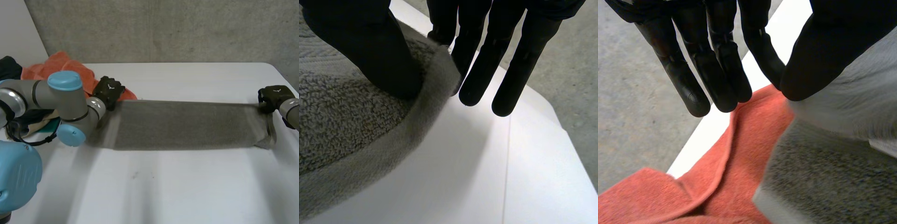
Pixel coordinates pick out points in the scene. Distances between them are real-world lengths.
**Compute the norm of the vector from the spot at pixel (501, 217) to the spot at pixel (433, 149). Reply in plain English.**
Best guess: 2.5 inches.

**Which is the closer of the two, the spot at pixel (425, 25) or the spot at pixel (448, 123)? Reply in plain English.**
The spot at pixel (448, 123) is nearer.

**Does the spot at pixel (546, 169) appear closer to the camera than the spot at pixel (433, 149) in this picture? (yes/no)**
no

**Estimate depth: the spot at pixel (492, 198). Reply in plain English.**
5.0 inches or so.

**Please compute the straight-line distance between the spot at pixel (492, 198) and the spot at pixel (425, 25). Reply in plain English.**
Just about 15.9 inches.

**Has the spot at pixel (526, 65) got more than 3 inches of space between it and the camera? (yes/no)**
yes

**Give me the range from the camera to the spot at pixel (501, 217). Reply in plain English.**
The camera is 4.7 inches from the spot at pixel (501, 217).

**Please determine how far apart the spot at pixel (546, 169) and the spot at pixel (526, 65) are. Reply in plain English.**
roughly 5.1 inches

